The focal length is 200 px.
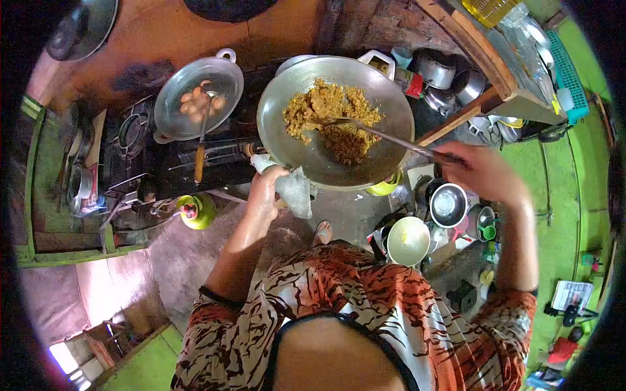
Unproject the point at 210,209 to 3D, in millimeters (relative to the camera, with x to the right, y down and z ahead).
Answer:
(-748, 129, 1259)

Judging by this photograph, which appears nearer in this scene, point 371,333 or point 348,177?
point 371,333

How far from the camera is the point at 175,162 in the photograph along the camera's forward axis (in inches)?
25.26

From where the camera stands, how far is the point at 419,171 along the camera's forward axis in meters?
1.593

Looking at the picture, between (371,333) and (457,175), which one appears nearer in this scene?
(371,333)

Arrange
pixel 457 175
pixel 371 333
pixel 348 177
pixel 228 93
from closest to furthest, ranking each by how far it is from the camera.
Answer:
pixel 371 333
pixel 457 175
pixel 348 177
pixel 228 93

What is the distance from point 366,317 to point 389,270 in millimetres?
85

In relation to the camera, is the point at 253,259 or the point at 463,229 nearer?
the point at 253,259

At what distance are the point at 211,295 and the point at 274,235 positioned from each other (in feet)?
3.357

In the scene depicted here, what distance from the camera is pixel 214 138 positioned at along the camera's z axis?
65.4 centimetres

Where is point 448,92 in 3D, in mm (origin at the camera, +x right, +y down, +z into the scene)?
(762, -574, 877)

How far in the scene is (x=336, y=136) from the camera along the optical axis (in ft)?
1.754

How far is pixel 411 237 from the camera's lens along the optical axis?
130.8 centimetres

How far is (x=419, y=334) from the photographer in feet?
0.490

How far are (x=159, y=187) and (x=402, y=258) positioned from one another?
1559 millimetres

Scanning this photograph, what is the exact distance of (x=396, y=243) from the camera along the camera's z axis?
1.320m

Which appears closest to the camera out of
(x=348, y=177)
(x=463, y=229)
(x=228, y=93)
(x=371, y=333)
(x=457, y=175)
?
(x=371, y=333)

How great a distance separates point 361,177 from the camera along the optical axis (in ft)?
1.644

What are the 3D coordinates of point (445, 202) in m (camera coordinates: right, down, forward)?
(0.983, 0.092, 1.317)

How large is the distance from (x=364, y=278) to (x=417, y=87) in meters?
0.863

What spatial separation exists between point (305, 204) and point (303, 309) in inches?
7.84

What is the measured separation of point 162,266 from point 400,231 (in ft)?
6.009

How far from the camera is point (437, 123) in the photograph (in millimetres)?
952
